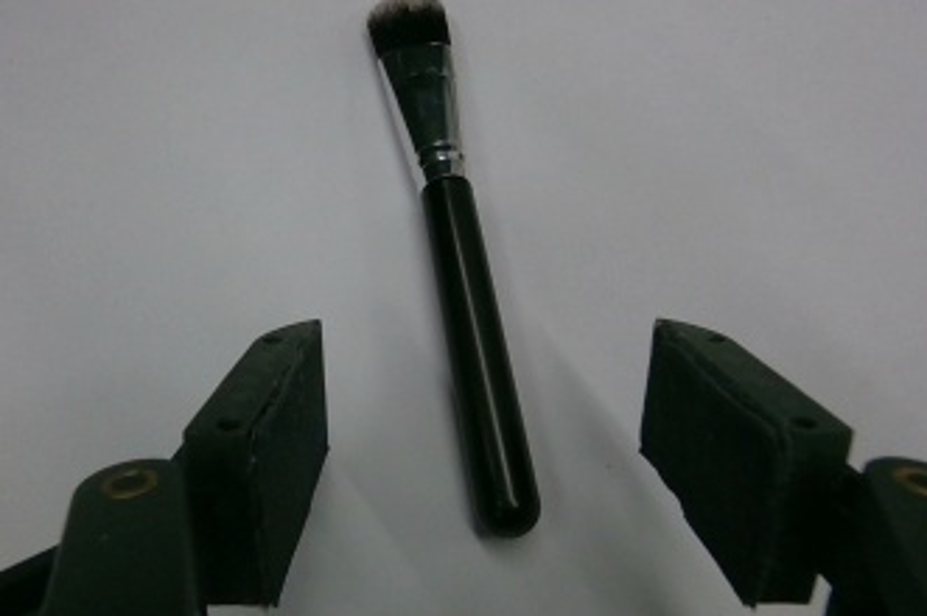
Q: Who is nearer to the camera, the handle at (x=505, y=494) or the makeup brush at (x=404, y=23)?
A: handle
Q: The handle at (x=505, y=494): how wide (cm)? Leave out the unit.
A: 1.0
